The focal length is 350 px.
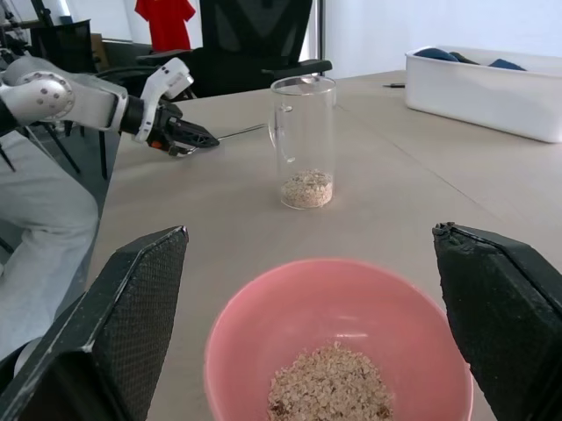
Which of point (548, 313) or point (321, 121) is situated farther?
point (321, 121)

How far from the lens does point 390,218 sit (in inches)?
12.97

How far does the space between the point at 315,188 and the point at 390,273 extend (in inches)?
6.32

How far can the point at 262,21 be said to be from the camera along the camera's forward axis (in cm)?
116.7

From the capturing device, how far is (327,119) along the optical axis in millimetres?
332

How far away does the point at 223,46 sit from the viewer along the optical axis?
4.172 ft

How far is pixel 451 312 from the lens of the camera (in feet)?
0.29

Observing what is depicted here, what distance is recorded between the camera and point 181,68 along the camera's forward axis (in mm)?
430

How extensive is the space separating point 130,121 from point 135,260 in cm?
40.3

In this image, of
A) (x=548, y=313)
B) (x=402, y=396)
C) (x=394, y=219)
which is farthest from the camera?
(x=394, y=219)

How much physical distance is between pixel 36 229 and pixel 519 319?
971 mm

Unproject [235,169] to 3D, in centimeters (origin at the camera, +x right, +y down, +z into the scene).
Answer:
(-5.2, -4.9, 42.9)

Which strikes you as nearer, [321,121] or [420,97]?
[321,121]

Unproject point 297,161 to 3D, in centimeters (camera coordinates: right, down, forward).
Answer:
(1.9, -4.8, 35.1)

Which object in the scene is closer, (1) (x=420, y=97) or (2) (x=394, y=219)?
(2) (x=394, y=219)

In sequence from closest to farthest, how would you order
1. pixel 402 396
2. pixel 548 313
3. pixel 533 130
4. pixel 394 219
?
pixel 548 313, pixel 402 396, pixel 394 219, pixel 533 130

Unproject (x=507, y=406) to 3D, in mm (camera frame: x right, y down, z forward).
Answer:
(45, 39, 67)

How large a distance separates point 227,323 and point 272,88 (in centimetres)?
22.4

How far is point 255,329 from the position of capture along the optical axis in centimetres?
20.7

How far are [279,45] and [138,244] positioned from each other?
4.004 ft

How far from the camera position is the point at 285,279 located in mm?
218

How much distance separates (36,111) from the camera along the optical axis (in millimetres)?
361
